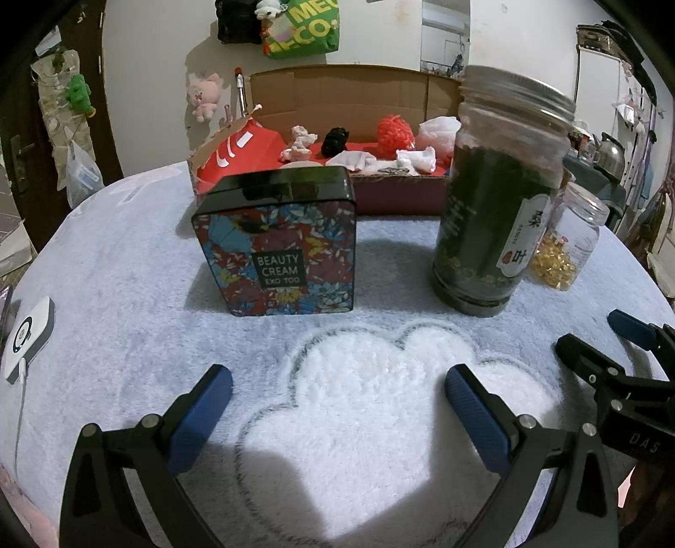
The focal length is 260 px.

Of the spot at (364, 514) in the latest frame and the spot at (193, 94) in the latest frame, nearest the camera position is the spot at (364, 514) in the latest frame.
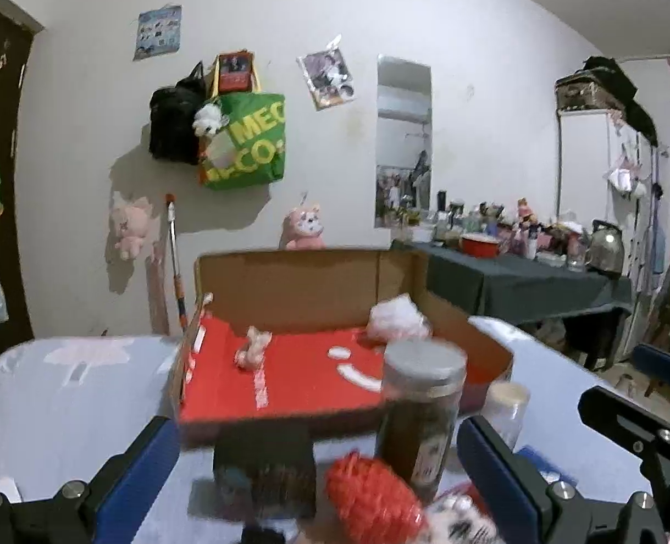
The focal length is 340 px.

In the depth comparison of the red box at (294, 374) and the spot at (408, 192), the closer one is the red box at (294, 374).
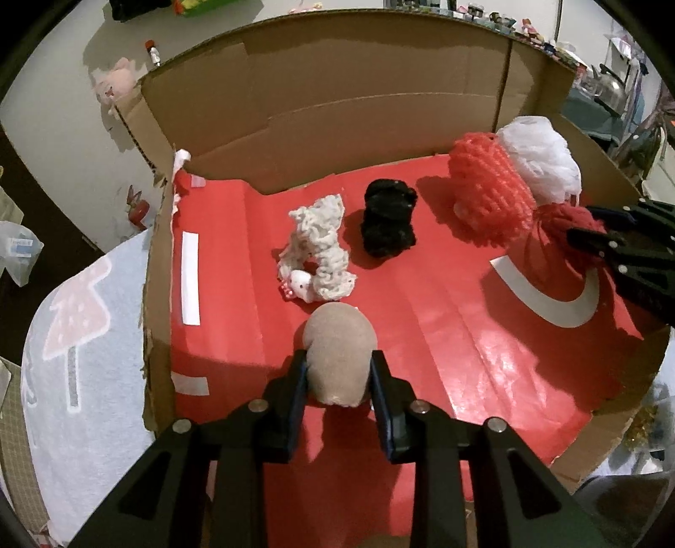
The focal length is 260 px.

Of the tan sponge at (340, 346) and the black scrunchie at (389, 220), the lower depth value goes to the tan sponge.
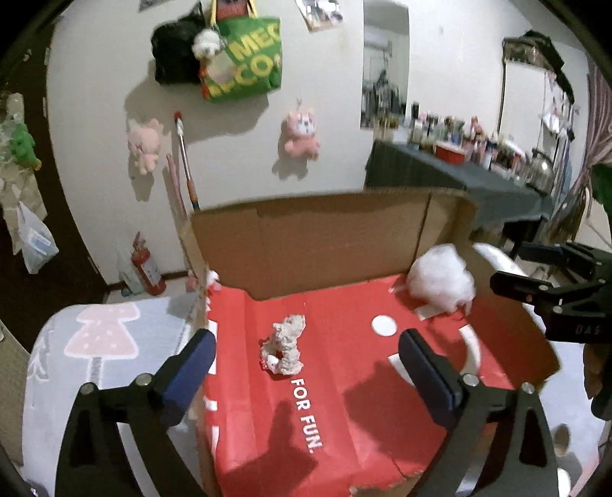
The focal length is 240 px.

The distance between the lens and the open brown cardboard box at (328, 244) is 27 cm.
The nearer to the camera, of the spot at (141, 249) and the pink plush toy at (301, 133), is the pink plush toy at (301, 133).
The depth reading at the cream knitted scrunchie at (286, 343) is 21 cm.
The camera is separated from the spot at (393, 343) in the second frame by 23 cm.
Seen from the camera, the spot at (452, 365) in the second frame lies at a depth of 19 cm.
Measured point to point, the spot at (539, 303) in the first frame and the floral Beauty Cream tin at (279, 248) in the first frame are 17 cm apart.
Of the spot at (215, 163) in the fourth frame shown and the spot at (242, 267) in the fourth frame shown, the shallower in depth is the spot at (242, 267) in the fourth frame shown.
